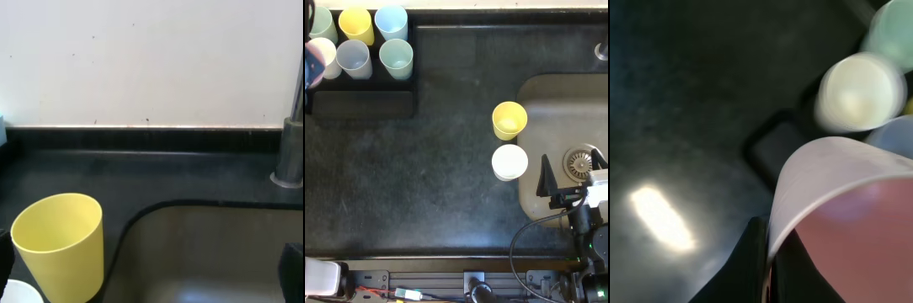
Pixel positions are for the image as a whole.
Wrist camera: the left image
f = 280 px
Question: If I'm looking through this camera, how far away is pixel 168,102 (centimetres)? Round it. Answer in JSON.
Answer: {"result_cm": 48}

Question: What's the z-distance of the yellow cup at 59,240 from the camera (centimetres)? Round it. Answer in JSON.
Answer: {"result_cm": 26}

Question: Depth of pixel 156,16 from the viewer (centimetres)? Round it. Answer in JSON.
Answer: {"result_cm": 42}

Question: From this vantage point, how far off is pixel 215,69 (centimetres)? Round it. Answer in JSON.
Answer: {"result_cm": 44}

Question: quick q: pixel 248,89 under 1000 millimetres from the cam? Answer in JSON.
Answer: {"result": true}

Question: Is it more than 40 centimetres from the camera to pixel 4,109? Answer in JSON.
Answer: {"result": true}

